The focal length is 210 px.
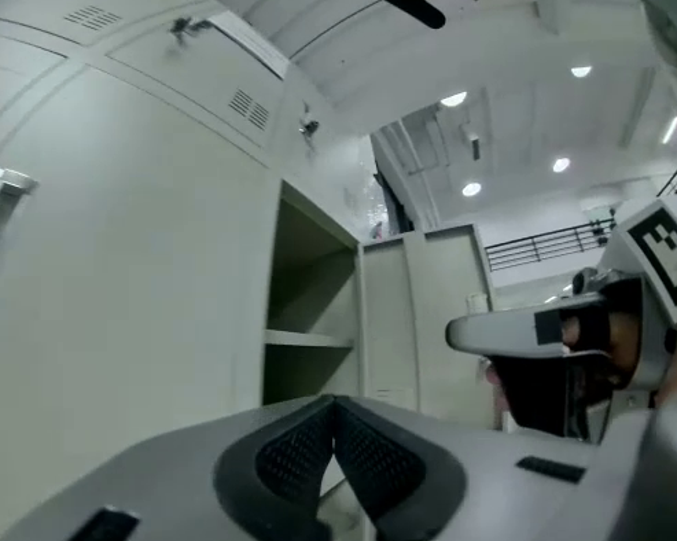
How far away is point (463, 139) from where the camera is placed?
154.15 inches

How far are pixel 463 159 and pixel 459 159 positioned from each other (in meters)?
0.109

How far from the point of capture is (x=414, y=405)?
328 mm

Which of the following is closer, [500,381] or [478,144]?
[500,381]

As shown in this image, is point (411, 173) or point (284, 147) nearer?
point (284, 147)

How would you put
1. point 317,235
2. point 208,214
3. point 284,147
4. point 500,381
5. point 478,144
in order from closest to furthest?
point 500,381
point 208,214
point 284,147
point 317,235
point 478,144

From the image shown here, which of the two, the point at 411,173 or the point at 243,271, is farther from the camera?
the point at 411,173

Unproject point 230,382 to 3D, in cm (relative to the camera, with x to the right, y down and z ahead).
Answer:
(-9.8, 9.9, 15.5)

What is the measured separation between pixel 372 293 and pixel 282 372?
1.145 feet

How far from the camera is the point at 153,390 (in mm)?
102

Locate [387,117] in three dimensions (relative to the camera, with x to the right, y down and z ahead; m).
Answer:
(0.357, -1.109, 1.330)

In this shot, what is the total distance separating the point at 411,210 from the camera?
214.24 inches

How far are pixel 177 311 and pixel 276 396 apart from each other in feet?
1.654

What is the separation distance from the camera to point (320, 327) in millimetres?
505

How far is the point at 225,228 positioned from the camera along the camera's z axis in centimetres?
19.7

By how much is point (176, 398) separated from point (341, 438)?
12.9 cm

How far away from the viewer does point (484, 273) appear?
353mm

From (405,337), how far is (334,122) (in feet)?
1.985

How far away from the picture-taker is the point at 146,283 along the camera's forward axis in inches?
4.82

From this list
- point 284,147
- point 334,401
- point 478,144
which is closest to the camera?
point 334,401

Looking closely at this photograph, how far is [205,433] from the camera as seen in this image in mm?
54

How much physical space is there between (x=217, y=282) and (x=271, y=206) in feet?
0.423

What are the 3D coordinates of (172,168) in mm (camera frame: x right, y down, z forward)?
(-156, -103, 158)
